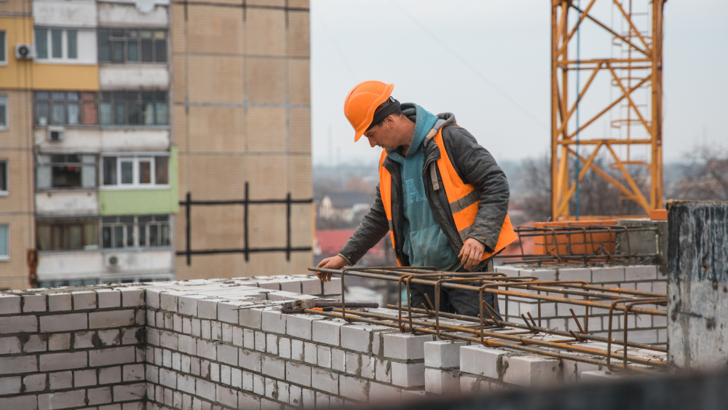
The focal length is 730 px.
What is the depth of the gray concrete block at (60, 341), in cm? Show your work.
Edge pixels: (48, 341), (70, 341)
Actual size ~ 18.2 cm
Apparent size = 70 - 48 = 22 px
Distance from the camera = focal length * actual size / apparent size = 730 * 18.2 / 22 = 603.9 cm
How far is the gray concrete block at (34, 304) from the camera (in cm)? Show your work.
Edge pixels: (22, 306), (46, 306)
Actual size ~ 19.4 cm
Apparent size = 46 - 22 = 24 px
Distance from the camera = focal length * actual size / apparent size = 730 * 19.4 / 24 = 590.1 cm
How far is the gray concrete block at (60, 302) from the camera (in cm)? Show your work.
Edge pixels: (48, 302), (71, 302)
Actual size ~ 19.0 cm
Apparent size = 71 - 48 = 23 px
Distance from the camera = focal length * actual size / apparent size = 730 * 19.0 / 23 = 603.0 cm
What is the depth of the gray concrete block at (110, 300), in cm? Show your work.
Edge pixels: (98, 298), (120, 298)
Actual size ~ 19.3 cm
Apparent size = 120 - 98 = 22 px
Distance from the camera = focal length * actual size / apparent size = 730 * 19.3 / 22 = 640.4 cm
